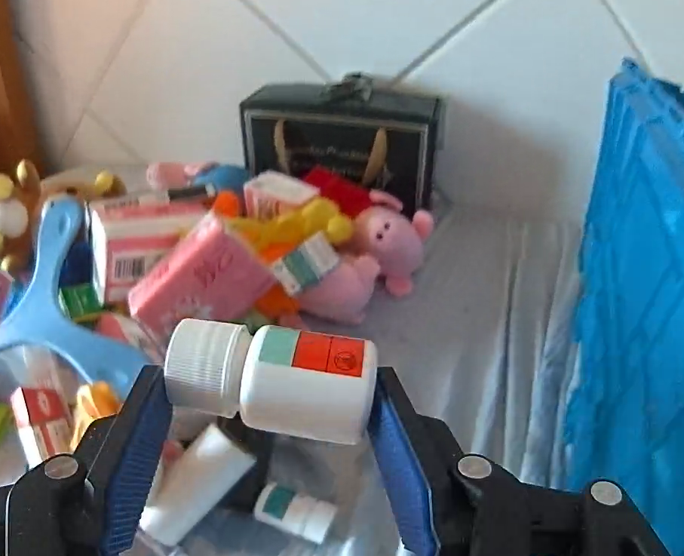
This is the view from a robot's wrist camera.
Query: The surface at (483, 505): less than 200 mm from camera?
(a) No (b) Yes
Result: b
Query: Depth estimate for the surface at (353, 425), please.
(a) 30 mm (b) 104 mm (c) 56 mm
Result: b
Query: Please tell me the depth of the surface at (441, 500) as seen from the camera.
(a) 18 mm (b) 72 mm (c) 142 mm (d) 36 mm
Result: b
Query: What's the depth to the surface at (120, 502)?
(a) 67 mm (b) 167 mm (c) 43 mm (d) 106 mm
Result: a
